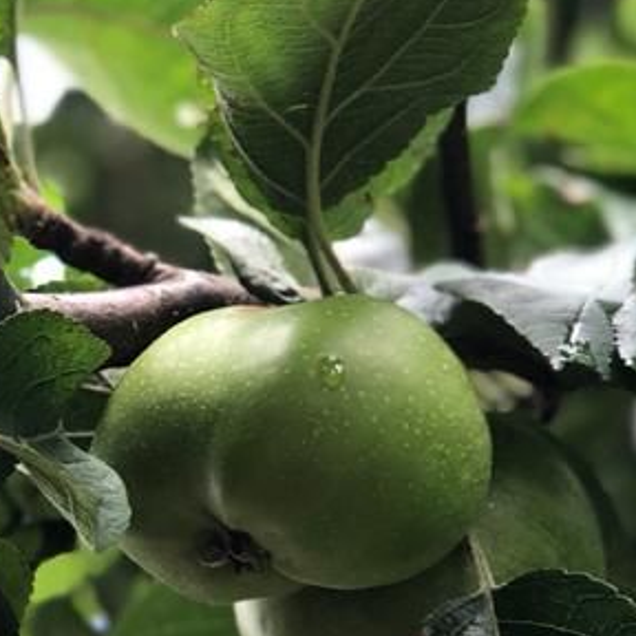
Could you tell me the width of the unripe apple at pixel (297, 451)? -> roughly 5 cm
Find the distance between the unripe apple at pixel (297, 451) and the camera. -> roughly 53 cm
